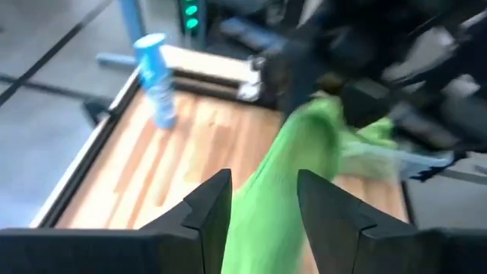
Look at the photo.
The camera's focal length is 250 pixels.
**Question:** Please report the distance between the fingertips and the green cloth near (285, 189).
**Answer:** approximately 1.6 in

